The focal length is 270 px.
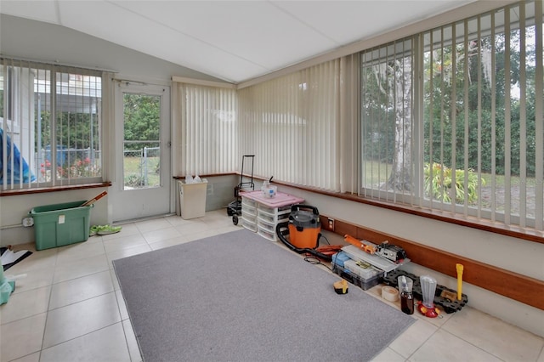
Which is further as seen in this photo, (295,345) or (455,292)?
(455,292)

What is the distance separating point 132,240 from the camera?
11.8 feet

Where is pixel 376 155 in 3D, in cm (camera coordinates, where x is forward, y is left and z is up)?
(288, -111, 27)

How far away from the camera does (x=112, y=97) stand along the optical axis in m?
3.97

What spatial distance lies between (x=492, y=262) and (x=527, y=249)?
0.24 meters

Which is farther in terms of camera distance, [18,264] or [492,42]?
[18,264]

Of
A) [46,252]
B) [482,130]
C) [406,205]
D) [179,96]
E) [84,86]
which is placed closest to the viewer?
[482,130]

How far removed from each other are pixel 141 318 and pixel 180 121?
3.38 meters

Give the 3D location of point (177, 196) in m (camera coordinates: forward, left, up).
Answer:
(4.77, 1.67, -0.28)

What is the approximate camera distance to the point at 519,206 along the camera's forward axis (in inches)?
77.0

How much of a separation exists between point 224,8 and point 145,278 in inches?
109

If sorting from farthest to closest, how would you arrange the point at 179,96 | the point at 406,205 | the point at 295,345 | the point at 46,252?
the point at 179,96
the point at 46,252
the point at 406,205
the point at 295,345

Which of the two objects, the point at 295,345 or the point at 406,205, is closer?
the point at 295,345

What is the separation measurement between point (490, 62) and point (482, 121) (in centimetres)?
43

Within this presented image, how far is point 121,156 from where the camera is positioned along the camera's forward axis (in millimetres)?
4207

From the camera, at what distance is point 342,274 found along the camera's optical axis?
8.64 ft

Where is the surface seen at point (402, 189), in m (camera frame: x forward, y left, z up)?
(2.65, -1.28, -0.08)

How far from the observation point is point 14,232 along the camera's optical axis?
336 cm

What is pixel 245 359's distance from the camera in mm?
1640

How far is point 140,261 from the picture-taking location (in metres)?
2.96

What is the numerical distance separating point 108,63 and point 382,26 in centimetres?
369

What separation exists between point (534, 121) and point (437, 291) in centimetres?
146

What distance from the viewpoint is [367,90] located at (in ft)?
9.61
